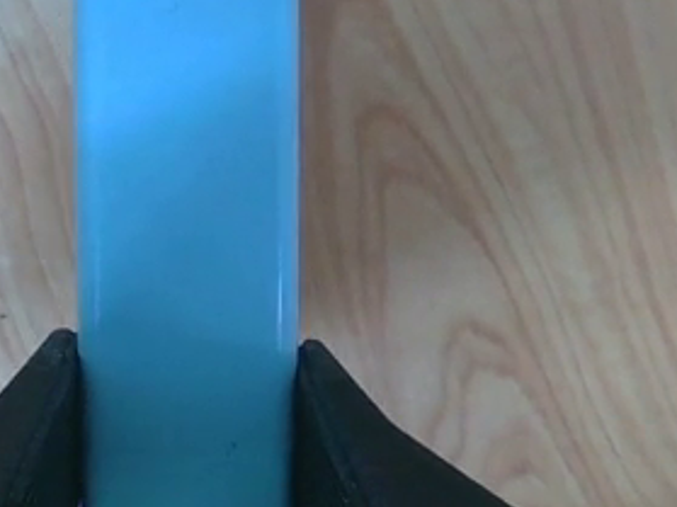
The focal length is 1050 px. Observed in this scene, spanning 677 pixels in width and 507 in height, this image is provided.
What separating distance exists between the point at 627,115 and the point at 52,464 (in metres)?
0.120

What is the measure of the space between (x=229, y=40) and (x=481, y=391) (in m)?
0.097

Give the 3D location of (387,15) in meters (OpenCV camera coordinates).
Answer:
(0.007, -0.039, 0.175)

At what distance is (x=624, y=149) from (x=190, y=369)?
95 mm

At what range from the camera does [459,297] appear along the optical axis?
0.625 ft

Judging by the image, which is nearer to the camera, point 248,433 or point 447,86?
point 248,433

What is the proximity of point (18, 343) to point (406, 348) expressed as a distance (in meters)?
0.069

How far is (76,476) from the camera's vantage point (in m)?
0.126

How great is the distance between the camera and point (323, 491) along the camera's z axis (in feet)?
0.367

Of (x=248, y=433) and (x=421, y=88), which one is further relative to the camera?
(x=421, y=88)

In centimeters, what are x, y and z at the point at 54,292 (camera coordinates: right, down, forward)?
(-5.0, 0.7, 18.0)

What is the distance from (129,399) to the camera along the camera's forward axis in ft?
0.413

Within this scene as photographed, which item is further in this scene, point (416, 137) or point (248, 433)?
point (416, 137)

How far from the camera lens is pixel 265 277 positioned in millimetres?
127

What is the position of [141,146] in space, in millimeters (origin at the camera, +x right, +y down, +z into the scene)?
(-24, -13, 123)

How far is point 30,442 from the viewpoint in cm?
10.0

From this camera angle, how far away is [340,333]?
0.621 ft

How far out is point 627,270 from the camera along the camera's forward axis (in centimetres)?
19.3

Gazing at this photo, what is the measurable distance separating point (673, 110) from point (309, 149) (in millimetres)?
62

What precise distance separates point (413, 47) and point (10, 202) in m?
0.073

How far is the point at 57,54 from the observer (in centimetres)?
16.9
